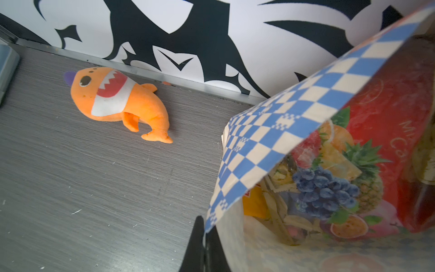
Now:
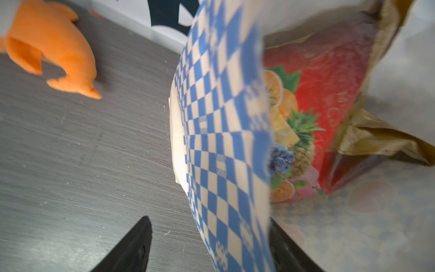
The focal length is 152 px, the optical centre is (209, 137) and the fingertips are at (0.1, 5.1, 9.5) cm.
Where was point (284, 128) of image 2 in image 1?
[342, 162]
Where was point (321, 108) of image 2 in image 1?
[381, 139]
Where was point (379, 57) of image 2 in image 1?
out of view
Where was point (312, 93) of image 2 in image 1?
[368, 126]
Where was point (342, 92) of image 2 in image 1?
[406, 121]
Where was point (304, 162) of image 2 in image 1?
[373, 196]
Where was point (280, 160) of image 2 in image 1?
[342, 193]
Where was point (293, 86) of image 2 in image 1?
[345, 122]
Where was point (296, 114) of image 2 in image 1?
[353, 147]
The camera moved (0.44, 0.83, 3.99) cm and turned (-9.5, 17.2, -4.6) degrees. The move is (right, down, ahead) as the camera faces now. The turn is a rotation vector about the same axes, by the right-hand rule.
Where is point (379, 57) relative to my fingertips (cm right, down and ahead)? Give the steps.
Same point in image 1: out of view, so can't triangulate
Estimated depth ≈ 14.7 cm
Right of the camera ≈ 16.4 cm
Down from the camera ≈ -7.1 cm
Offset = (right, down, depth) − fingertips = (16.4, -7.1, 14.7) − (0.1, 5.1, 9.5) = (16.3, -12.2, 5.2) cm
Is that point where the fingertips would close? no
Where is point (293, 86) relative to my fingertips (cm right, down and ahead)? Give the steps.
Same point in image 1: (345, 122)
Lens distortion: small, but non-square pixels can throw off triangulation
Estimated depth ≈ 14.7 cm
Right of the camera ≈ 8.1 cm
Down from the camera ≈ -4.5 cm
Offset = (right, down, depth) − fingertips = (8.1, -4.5, 14.7) − (0.1, 5.1, 9.5) = (8.0, -9.6, 5.2) cm
Is that point where the fingertips would close? no
